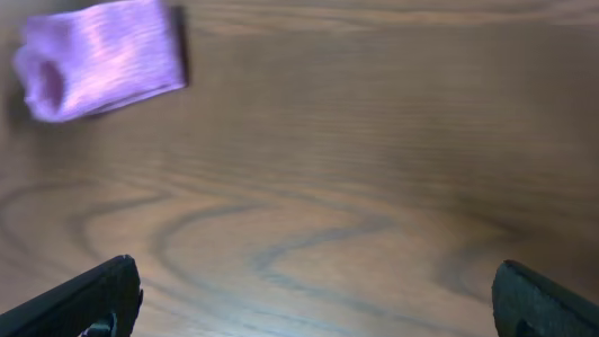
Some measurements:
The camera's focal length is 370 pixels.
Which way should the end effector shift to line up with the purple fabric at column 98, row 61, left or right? Hmm, left.
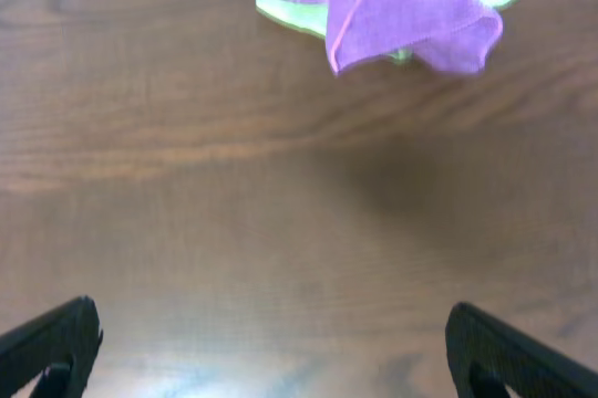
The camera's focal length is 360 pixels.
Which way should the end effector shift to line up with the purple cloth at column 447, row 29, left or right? Hmm, right.
